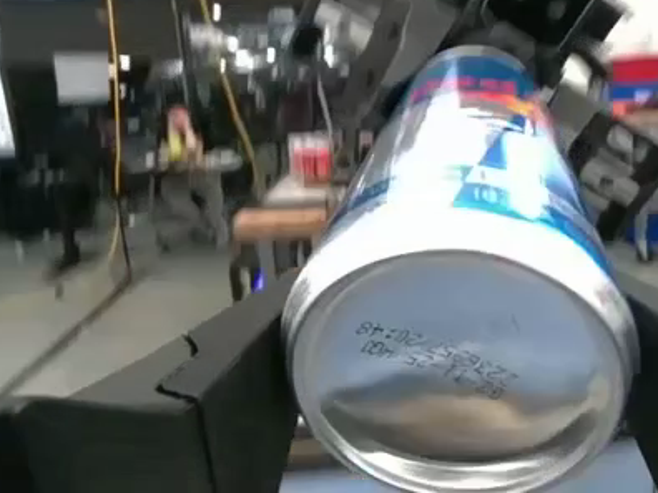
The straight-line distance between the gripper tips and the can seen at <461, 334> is 0.032 m.
